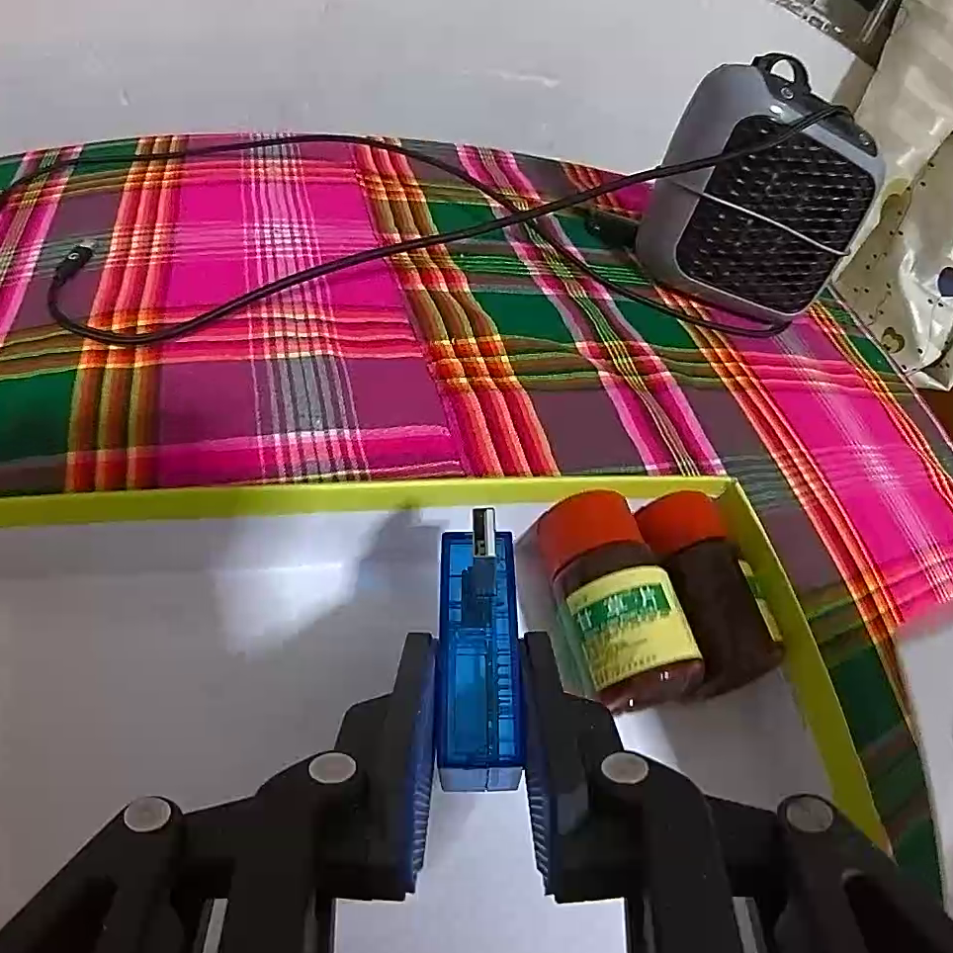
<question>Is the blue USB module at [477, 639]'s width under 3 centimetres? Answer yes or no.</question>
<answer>Yes</answer>
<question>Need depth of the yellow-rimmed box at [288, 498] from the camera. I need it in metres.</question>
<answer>0.136 metres</answer>
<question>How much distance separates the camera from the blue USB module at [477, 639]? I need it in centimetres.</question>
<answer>11.7 centimetres</answer>
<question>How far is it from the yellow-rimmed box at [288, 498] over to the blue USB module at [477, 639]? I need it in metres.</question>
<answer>0.055 metres</answer>
